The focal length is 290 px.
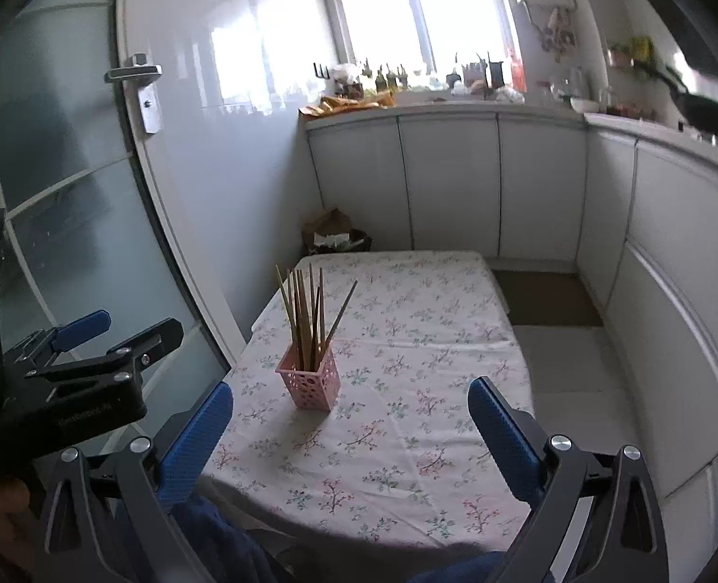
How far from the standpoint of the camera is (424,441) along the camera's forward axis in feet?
1.296

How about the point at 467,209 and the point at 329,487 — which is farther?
the point at 467,209

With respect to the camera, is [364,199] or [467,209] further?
[364,199]

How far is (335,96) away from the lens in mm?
1407

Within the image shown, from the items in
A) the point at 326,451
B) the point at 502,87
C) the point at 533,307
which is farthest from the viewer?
the point at 502,87

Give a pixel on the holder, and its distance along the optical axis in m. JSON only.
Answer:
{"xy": [311, 379], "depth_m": 0.438}

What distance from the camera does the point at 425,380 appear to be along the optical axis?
1.639 ft

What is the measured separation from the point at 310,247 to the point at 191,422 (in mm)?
1122

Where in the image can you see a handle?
(143, 78)

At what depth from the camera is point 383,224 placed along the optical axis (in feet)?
4.285

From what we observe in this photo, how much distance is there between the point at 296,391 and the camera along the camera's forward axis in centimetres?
46.3

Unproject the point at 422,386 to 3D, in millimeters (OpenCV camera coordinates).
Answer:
(112, 165, 490)

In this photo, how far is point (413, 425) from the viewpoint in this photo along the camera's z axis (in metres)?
0.424

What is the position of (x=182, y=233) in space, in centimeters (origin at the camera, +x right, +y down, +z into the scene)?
(-33.1, -11.2, 47.7)

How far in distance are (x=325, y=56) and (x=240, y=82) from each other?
880mm

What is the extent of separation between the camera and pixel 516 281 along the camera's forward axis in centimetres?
121.3

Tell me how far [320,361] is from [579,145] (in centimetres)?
124.6

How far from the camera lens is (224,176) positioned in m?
0.732

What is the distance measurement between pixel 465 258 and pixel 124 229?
0.834 m
